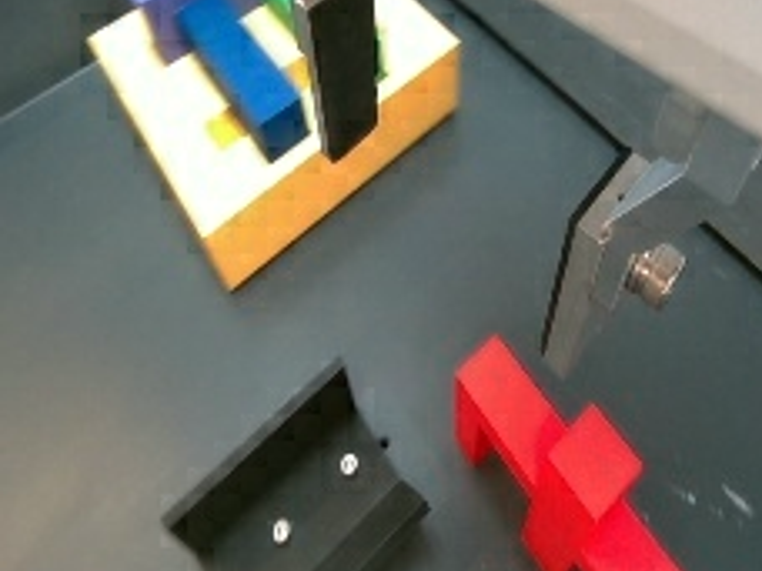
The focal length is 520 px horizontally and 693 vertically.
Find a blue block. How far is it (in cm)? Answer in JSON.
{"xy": [262, 98], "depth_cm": 36.7}
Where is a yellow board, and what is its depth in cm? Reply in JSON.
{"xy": [245, 208], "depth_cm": 36.8}
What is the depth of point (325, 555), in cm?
31.2
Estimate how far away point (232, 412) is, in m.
0.361
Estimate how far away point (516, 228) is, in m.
0.412
